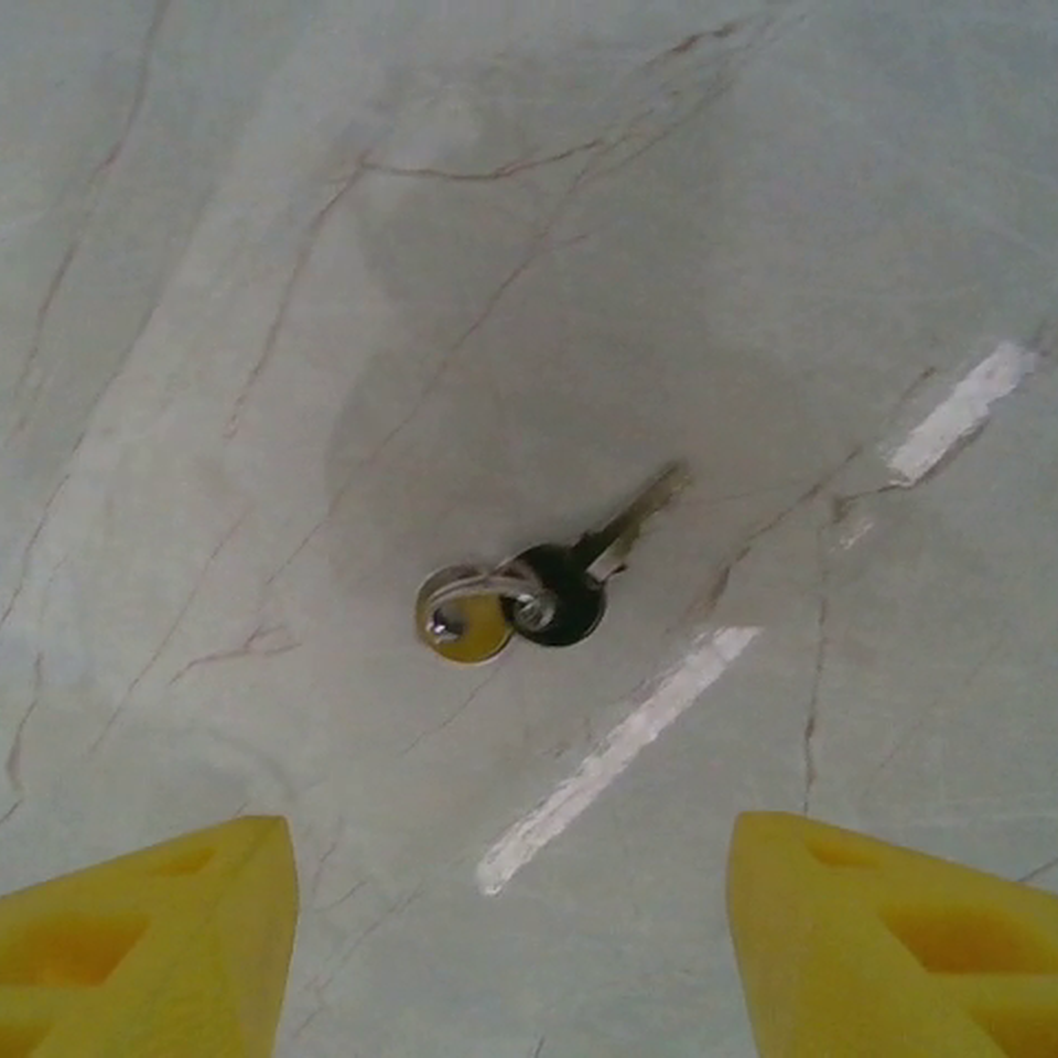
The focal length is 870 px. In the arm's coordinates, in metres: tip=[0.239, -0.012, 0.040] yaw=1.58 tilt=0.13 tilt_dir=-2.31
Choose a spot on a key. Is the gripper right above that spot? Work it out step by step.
Key: pixel (538, 591)
Where the gripper would land: (528, 696)
Error right in the picture ≈ 0.001 m
Error up in the picture ≈ 0.018 m
Picture right, in the arm's axes = (cos(yaw), sin(yaw)) = (cos(1.58), sin(1.58)) = (-0.009, 1.000)
Picture up, in the arm's axes = (-sin(yaw), cos(yaw)) = (-1.000, -0.009)
Move = error right × picture right + error up × picture up = 0.001 × (-0.009, 1.000) + 0.018 × (-1.000, -0.009) = (-0.018, 0.001) m
New position = tip + move = (0.239, -0.012) + (-0.018, 0.001) = (0.221, -0.011) m
Distance to move = √((-0.018)² + 0.001²) = 0.018 m
Lined up (within 0.02 m)? 0.018 < 0.02, so yes
